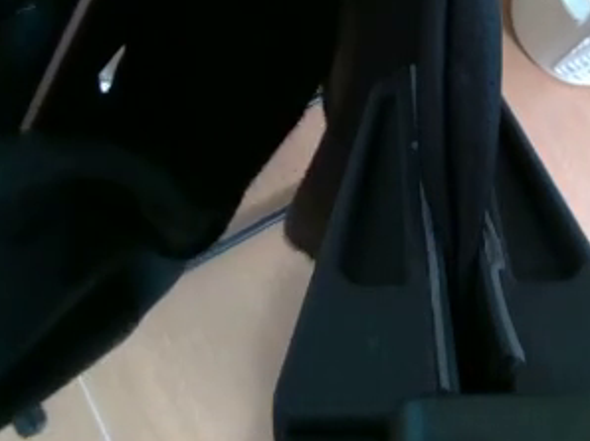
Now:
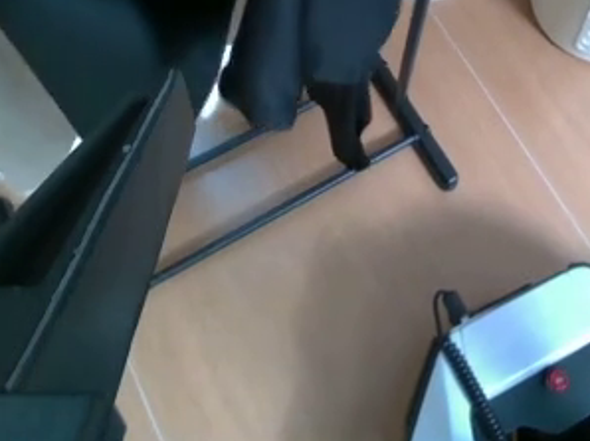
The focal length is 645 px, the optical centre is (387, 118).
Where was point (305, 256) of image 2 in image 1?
[266, 280]
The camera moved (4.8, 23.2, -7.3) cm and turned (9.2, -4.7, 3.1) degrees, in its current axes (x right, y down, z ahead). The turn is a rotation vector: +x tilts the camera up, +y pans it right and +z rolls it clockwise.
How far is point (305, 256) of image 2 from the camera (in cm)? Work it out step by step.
Same point in image 1: (266, 280)
Lens distortion: small
With the camera's turn undone = (266, 280) rotated by (-9.2, 4.7, -3.1) degrees = (327, 398)
Shift in y = 398 − 256 = 142 px
Pixels from centre = 398 − 118 = 280 px
Depth = (focal length × move down − pixels from centre × move ahead) ÷ shift = (645 × 23.2 − 280 × (-7.3)) ÷ 142 = (14964 − (-2044)) ÷ 142 = 17008 ÷ 142 = 119.8 cm
